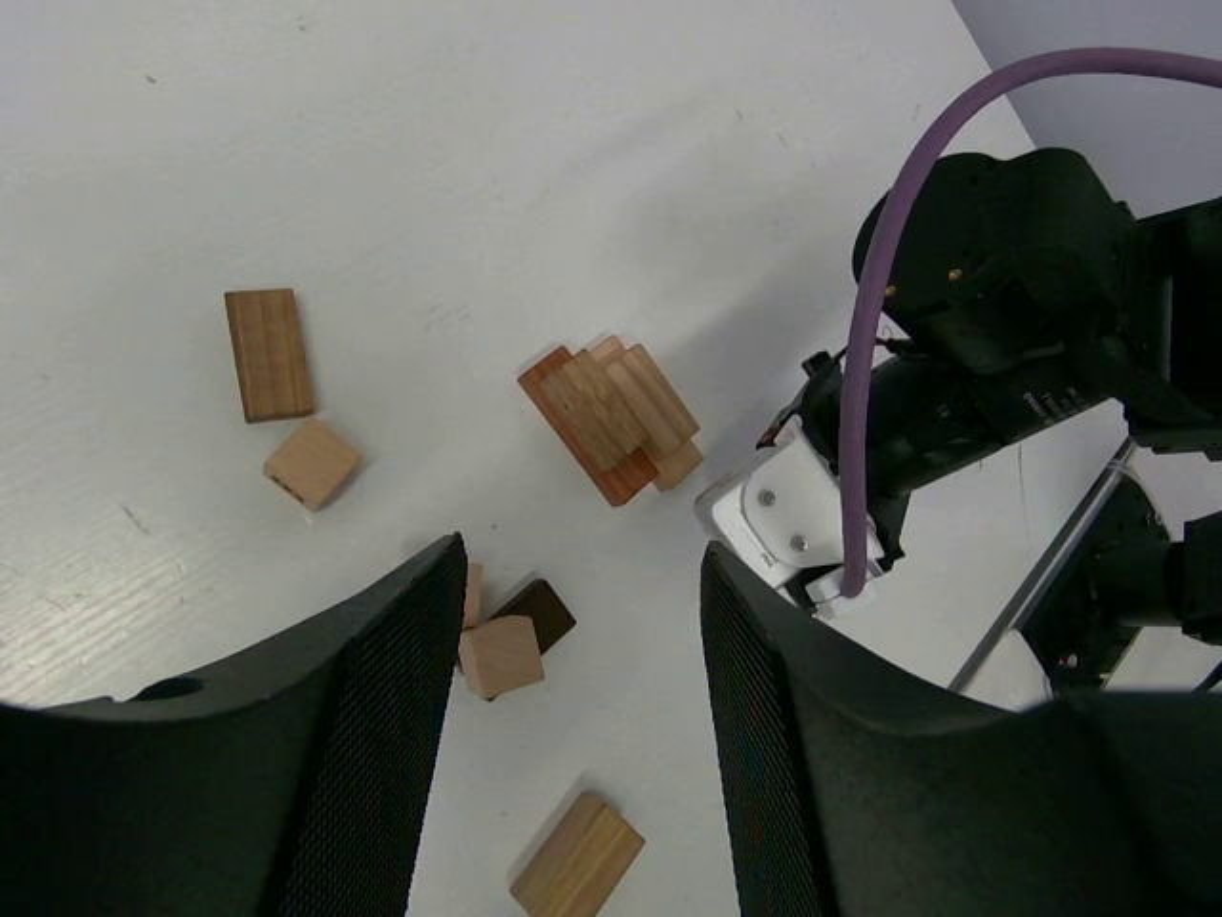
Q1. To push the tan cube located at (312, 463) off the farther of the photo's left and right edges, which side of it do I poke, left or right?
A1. Left.

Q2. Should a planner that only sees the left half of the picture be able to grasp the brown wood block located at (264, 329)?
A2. Yes.

